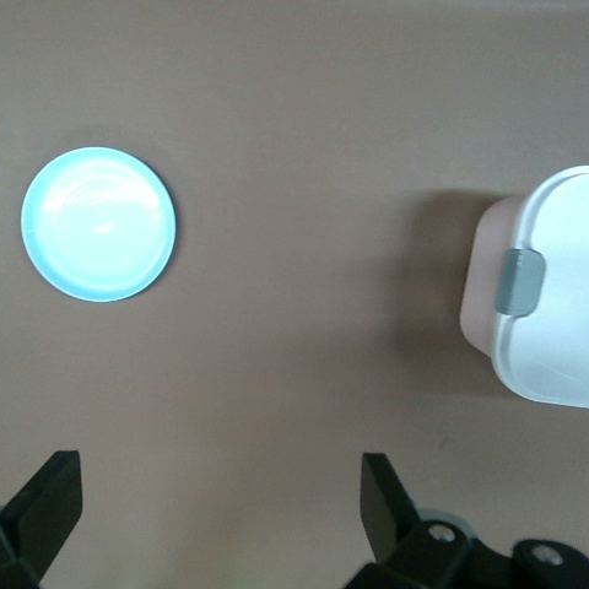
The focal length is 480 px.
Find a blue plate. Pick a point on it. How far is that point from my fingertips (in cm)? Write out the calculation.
Where the fingertips would meet: pixel (220, 479), depth ≈ 16.4 cm
Blue plate: pixel (98, 222), depth ≈ 57.8 cm
Forward = object depth − fingertip depth = 57.8 − 16.4 = 41.4 cm
Right of the fingertips ≈ -17.4 cm
Down from the fingertips ≈ -15.6 cm
Distance = √(forward² + right² + down²) = √(41.4² + (-17.4)² + (-15.6)²) = 47.5 cm
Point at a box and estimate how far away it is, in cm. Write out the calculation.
Pixel: (573, 288)
Opposite edges: (549, 178), (549, 401)
Size in pixels = 401 − 178 = 223 px
True size ≈ 22.1 cm
Depth = focal length × true size / size in pixels = 480 × 22.1 / 223 = 47.6 cm
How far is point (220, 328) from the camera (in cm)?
61.2
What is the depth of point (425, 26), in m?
0.558
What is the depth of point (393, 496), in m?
0.121
